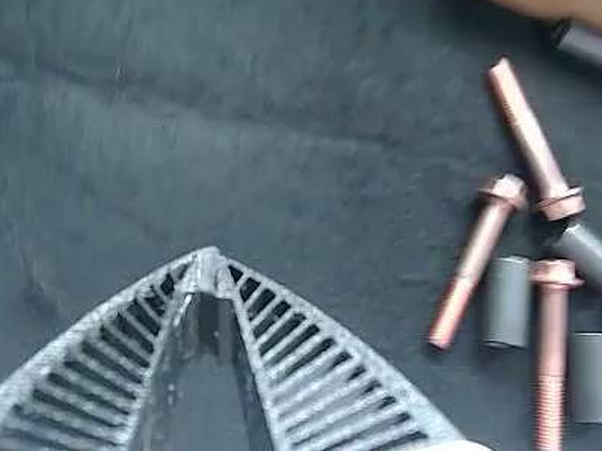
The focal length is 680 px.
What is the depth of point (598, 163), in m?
0.29
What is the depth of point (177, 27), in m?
0.27
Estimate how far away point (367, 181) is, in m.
0.27
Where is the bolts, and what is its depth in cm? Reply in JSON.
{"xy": [548, 355], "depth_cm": 25.4}
